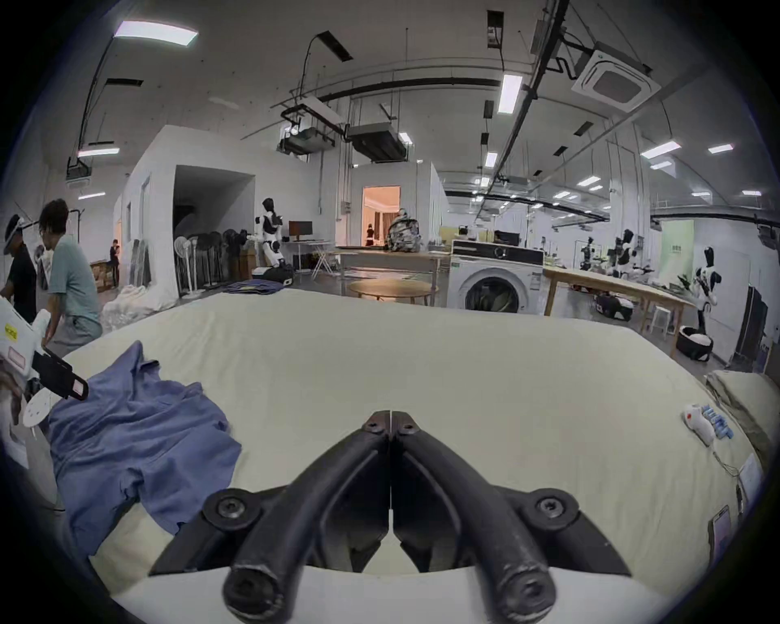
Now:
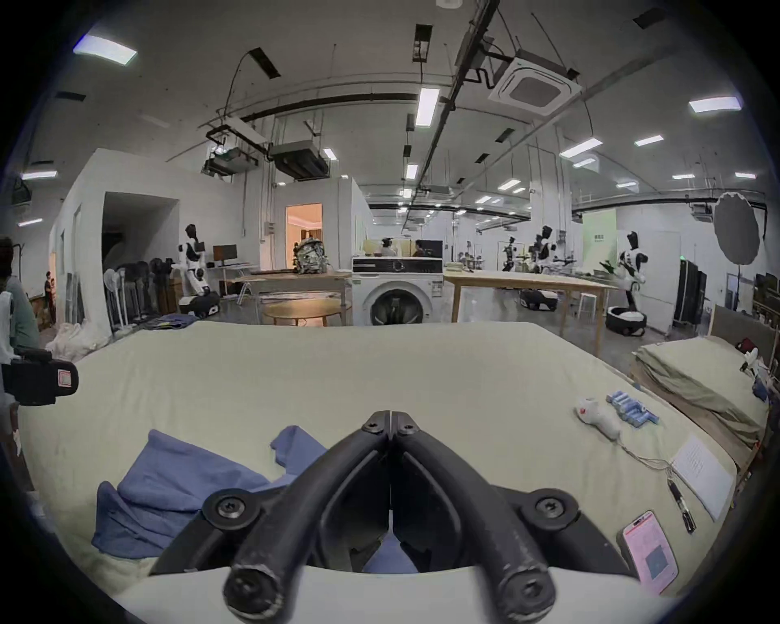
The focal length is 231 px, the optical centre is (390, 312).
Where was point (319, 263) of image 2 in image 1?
[414, 242]
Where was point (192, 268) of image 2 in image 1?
[268, 240]
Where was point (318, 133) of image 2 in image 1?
[395, 117]
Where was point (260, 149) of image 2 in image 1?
[337, 129]
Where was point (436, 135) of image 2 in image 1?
[517, 124]
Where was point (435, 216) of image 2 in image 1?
[510, 208]
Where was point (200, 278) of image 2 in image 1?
[276, 250]
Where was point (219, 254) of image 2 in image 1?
[294, 229]
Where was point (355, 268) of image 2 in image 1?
[455, 250]
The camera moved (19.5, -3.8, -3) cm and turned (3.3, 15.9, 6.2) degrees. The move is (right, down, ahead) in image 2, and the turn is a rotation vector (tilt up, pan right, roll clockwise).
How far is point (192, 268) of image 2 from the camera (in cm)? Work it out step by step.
Match in image 1: (268, 240)
Lens distortion: too large to triangulate
Depth ≈ 281.7 cm
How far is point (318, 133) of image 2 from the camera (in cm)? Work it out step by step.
Match in image 1: (395, 117)
Lens distortion: too large to triangulate
Depth ≈ 594.2 cm
